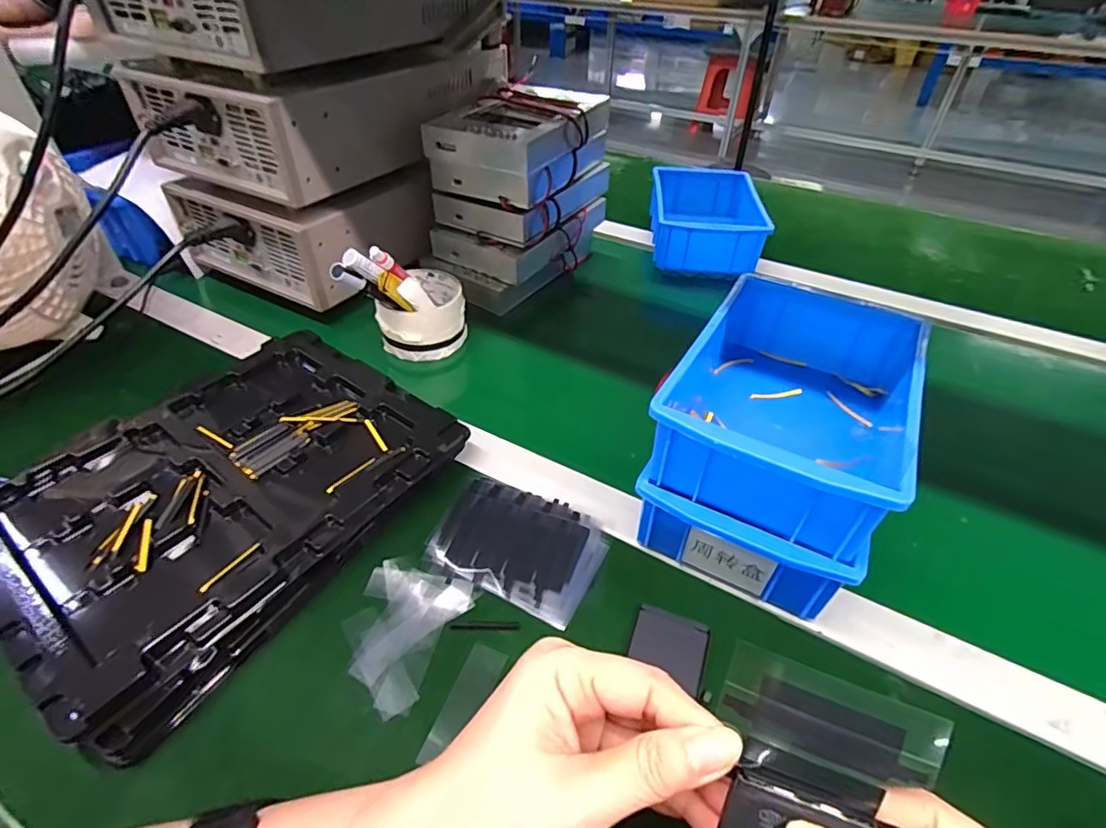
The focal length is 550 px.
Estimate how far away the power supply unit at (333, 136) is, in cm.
58.8
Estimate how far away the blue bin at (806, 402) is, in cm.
36.3
